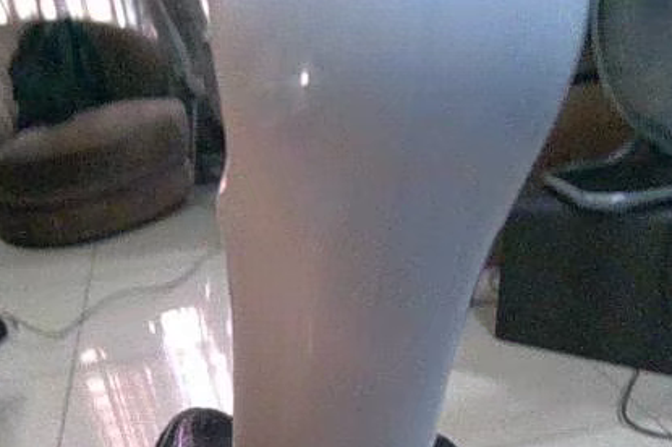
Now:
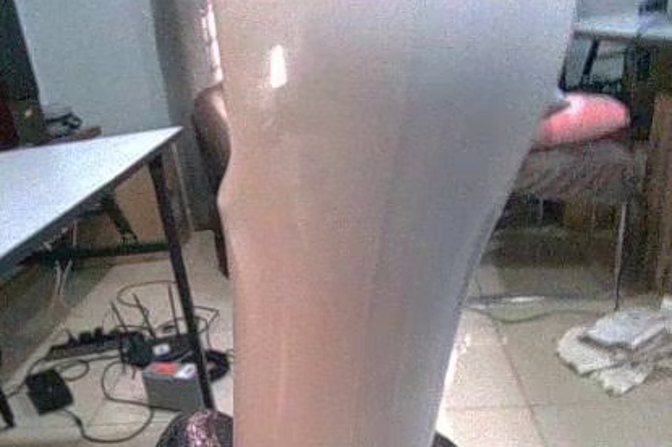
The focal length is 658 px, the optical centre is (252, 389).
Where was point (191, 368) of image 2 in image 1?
out of view
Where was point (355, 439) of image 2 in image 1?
moved
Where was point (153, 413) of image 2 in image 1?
out of view
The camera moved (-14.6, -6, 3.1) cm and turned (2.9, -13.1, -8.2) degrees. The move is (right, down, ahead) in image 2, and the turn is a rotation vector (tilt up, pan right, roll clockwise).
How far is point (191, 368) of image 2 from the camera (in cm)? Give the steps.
Match in image 1: out of view, so can't triangulate
Depth by eye ≈ 148.5 cm
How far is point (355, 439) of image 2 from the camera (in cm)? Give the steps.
Match in image 1: it moved, so can't triangulate
Depth by eye ≈ 6.0 cm
